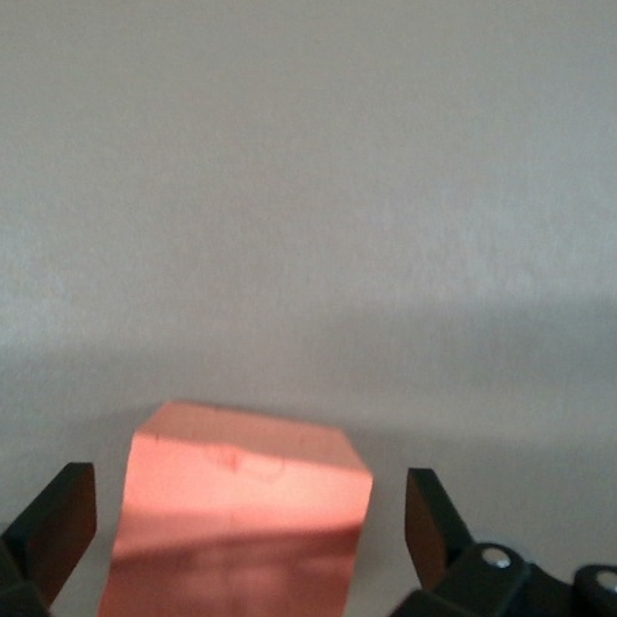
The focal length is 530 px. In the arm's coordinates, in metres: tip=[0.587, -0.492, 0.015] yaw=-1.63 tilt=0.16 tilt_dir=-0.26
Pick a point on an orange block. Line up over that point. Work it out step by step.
Orange block: at (241, 518)
Where the gripper would land: (251, 498)
Error right in the picture ≈ -0.001 m
Error up in the picture ≈ 0.007 m (measured parallel to the ground, though from here the point appears below the landing spot)
Picture right, in the arm's axes = (cos(yaw), sin(yaw)) = (cos(-1.63), sin(-1.63)) = (-0.059, -0.998)
Picture up, in the arm's axes = (-sin(yaw), cos(yaw)) = (0.998, -0.059)
Move = error right × picture right + error up × picture up = -0.001 × (-0.059, -0.998) + 0.007 × (0.998, -0.059) = (0.007, 0.001) m
New position = tip + move = (0.587, -0.492) + (0.007, 0.001) = (0.594, -0.491) m
Distance to move = √(0.007² + 0.001²) = 0.007 m
Lined up before moving (within 0.02 m)? 0.007 < 0.02, so yes
